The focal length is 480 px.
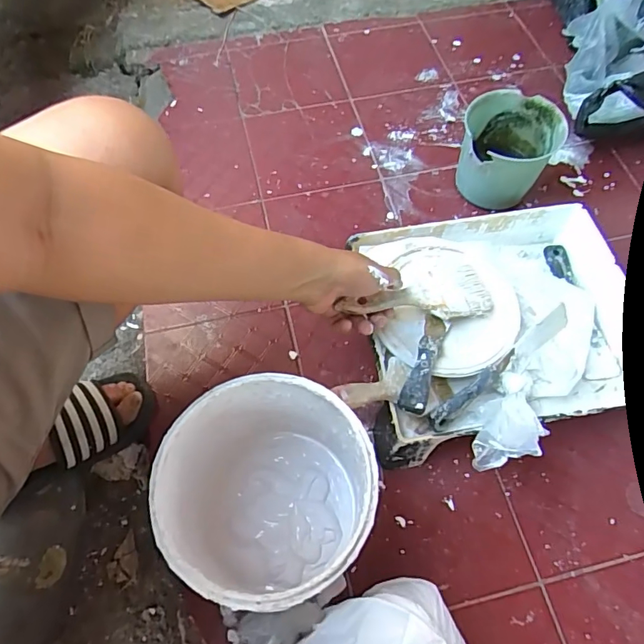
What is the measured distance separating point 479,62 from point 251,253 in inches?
32.17

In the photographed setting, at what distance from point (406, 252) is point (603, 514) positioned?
0.394 m

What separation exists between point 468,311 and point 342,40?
742mm

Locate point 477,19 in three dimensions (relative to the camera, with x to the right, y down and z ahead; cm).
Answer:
(33.2, -64.8, 102.8)

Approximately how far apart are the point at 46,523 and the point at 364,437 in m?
0.423

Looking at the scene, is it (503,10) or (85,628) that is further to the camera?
(503,10)

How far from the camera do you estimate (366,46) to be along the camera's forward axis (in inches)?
39.56

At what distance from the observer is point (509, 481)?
0.583 meters

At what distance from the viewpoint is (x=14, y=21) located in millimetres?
1099

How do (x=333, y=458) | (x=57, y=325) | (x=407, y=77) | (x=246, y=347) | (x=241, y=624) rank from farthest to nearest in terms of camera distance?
1. (x=407, y=77)
2. (x=246, y=347)
3. (x=333, y=458)
4. (x=241, y=624)
5. (x=57, y=325)

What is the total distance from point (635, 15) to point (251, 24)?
2.385ft

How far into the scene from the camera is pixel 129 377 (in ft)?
2.101

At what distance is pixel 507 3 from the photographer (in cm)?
107.8

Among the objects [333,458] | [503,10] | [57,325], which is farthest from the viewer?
[503,10]

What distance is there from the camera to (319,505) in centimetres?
54.5

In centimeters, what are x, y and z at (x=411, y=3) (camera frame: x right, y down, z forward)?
(20.0, -71.0, 107.2)

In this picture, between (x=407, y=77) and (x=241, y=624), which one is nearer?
(x=241, y=624)

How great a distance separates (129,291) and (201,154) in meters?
0.578

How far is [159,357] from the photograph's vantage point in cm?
65.4

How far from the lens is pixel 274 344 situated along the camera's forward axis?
0.664m

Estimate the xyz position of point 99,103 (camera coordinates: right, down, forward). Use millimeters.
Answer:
(-178, -174, 383)

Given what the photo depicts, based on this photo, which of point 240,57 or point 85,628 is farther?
point 240,57

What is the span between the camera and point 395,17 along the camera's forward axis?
1.038m
